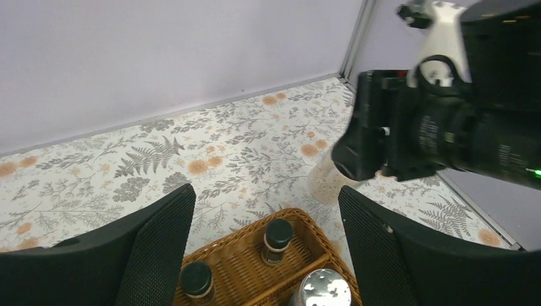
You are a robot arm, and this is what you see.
| true distance the surface at [411, 136] to the surface at [116, 262] | 22.8 centimeters |
| depth at the surface at [148, 155] | 61.4 centimeters |
| farthest of the surface at [319, 46] and the surface at [146, 210] | the surface at [319, 46] |
| sensor-to-surface at [506, 105] distance | 15.0 centimeters |
| lens-to-surface at [411, 136] distance | 22.9 centimeters |
| lens-to-surface at [116, 262] distance | 7.0 centimeters |
| camera range to the surface at [115, 122] | 66.5 centimeters |
| Euclidean the surface at [319, 46]–the surface at [146, 210] | 79.3 centimeters |
